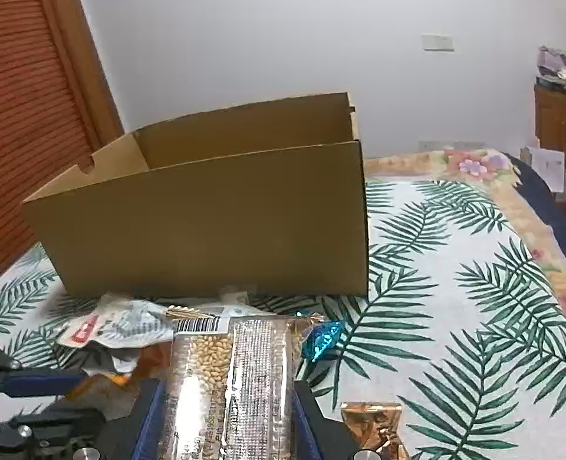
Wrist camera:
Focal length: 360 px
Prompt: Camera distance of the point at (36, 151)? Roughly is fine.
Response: 0.9 meters

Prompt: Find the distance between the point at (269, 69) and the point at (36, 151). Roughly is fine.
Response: 1.4 meters

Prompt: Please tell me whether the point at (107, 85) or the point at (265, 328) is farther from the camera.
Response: The point at (107, 85)

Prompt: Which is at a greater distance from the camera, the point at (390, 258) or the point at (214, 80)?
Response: The point at (214, 80)

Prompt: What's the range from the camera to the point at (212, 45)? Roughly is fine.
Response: 1.9 meters

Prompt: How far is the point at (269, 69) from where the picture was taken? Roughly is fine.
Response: 1.9 meters

